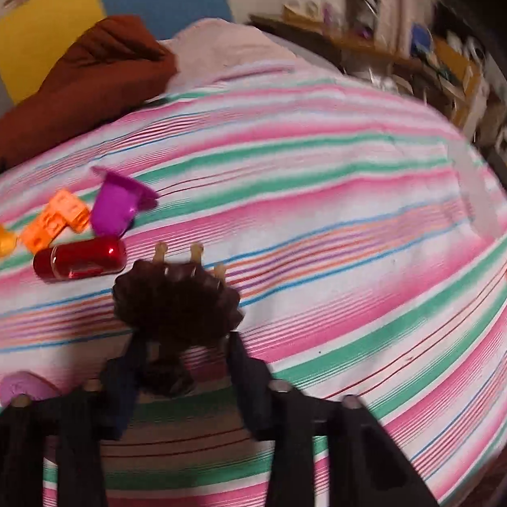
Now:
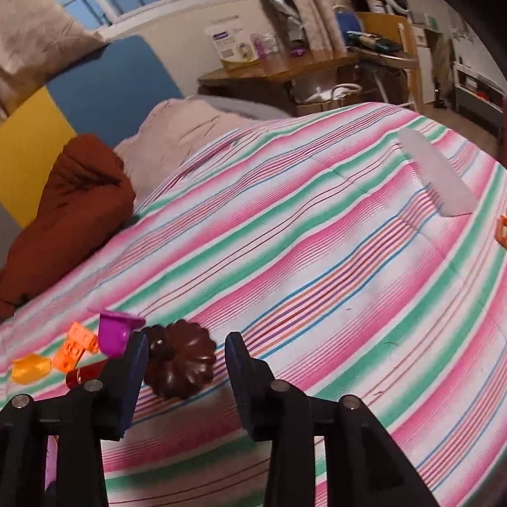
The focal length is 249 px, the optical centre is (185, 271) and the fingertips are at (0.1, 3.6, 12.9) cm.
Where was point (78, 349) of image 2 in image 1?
[58, 224]
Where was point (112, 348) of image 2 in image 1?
[109, 224]
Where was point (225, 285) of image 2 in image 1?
[267, 189]
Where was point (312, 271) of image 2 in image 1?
[362, 210]
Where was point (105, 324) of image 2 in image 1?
[107, 192]
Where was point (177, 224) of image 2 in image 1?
[215, 116]
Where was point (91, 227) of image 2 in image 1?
[110, 94]
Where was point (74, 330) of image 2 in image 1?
[60, 198]
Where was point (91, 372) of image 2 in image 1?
[71, 251]
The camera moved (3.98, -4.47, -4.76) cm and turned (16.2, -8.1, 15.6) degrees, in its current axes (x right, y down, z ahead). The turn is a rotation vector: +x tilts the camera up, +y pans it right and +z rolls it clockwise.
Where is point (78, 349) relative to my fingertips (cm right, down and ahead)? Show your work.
Same point in image 1: (58, 224)
Lens distortion: too large to triangulate
Estimated depth: about 24.9 cm
Right of the camera: about -12.0 cm
Down from the camera: about 8.7 cm
From the fingertips = (right, down, depth) - fingertips = (-12.0, 8.7, 24.9) - (0.1, 3.6, 12.9) = (-12.1, 5.1, 12.0) cm
Between the fingers? no
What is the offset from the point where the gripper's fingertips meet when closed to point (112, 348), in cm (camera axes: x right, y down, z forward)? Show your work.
Same point in image 1: (109, 224)
Lens distortion: too large to triangulate
Estimated depth: about 22.0 cm
Right of the camera: about -6.9 cm
Down from the camera: about 7.2 cm
From the fingertips = (right, down, depth) - fingertips = (-6.9, 7.2, 22.0) - (0.1, 3.6, 12.9) = (-7.0, 3.6, 9.1) cm
Between the fingers? no
